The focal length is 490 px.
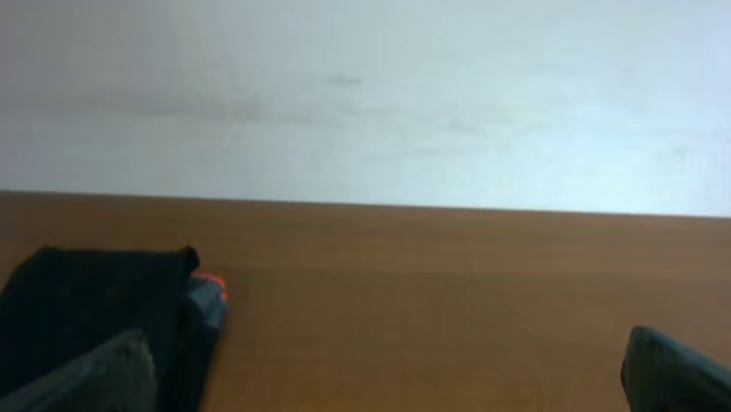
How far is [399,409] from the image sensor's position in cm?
38.2

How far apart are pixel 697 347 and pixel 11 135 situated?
818mm

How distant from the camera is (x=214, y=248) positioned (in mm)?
567

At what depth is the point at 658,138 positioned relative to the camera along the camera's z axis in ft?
2.006

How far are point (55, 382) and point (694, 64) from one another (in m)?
0.698

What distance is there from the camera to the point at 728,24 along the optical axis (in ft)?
1.776

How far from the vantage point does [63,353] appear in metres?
0.368

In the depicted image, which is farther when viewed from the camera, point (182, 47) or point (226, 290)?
point (182, 47)

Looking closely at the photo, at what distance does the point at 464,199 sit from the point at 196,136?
14.29 inches

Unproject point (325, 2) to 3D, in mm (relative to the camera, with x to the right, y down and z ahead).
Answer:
(-45, -233, 546)

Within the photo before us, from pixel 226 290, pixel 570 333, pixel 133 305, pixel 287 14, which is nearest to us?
pixel 133 305

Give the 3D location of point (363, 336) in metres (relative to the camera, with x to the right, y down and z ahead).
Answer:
(-0.001, 0.119, 0.450)

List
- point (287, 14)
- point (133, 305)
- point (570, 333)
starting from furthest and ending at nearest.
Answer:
point (287, 14) → point (570, 333) → point (133, 305)

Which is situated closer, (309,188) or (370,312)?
(370,312)

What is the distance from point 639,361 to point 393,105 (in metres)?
0.538

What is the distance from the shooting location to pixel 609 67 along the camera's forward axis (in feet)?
1.875

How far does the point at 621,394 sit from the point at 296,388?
26.8 centimetres

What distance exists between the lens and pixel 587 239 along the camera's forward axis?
23.78 inches

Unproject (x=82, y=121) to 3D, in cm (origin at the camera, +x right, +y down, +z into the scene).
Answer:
(-35.5, -10.7, 62.3)

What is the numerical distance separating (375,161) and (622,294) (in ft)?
1.089

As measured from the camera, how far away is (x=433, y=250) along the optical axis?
57.5 cm

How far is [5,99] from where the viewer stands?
611 mm

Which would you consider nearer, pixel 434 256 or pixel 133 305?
pixel 133 305
